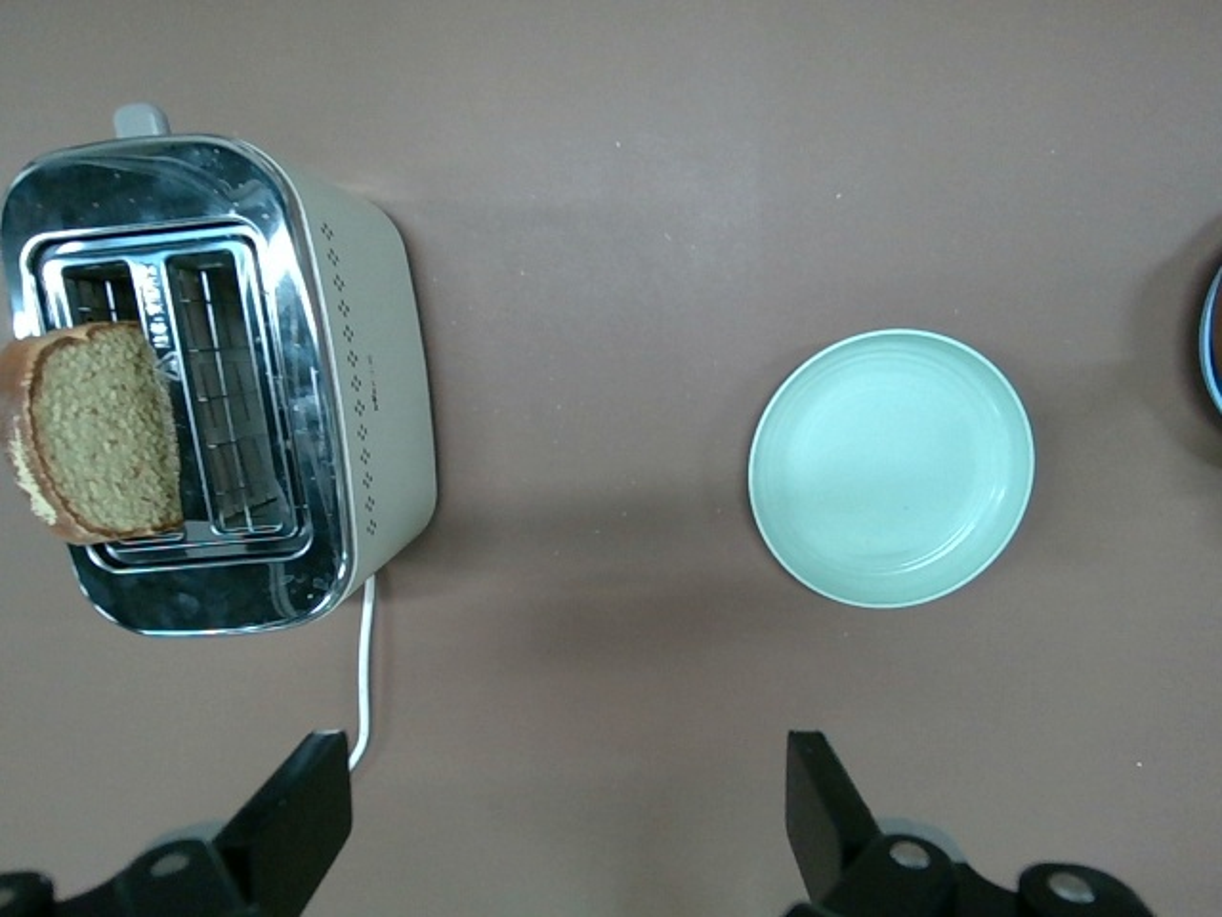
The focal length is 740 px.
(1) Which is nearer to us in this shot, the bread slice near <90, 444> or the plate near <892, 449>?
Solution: the bread slice
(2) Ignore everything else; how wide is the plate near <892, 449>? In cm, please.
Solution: 19.9cm
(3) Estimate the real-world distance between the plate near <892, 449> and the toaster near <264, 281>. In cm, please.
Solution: 41.7cm
